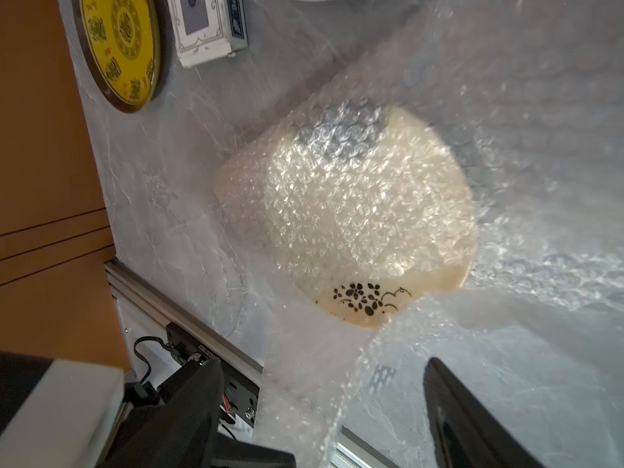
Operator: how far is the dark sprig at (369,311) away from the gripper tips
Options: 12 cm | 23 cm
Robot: 12 cm
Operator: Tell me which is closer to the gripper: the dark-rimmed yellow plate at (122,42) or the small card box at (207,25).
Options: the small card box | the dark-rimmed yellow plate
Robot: the small card box
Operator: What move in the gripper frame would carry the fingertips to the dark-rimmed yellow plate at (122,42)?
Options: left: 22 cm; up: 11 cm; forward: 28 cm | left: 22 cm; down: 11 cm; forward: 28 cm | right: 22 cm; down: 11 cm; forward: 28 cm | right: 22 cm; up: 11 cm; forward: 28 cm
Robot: left: 22 cm; up: 11 cm; forward: 28 cm
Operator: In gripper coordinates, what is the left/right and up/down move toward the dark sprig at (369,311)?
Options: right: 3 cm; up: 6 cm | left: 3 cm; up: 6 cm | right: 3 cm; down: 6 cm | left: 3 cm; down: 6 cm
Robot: right: 3 cm; down: 6 cm
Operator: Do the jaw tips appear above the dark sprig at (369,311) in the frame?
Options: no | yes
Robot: no
